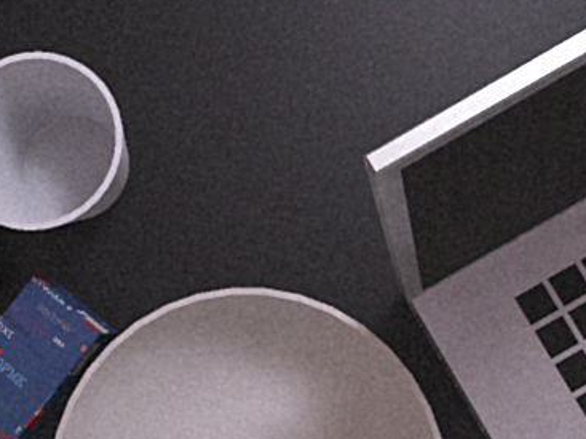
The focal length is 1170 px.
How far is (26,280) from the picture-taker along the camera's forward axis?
2.015ft

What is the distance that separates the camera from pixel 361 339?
55.7 cm

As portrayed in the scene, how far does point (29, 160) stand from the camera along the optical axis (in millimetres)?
616

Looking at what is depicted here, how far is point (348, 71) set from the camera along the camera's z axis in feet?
2.023
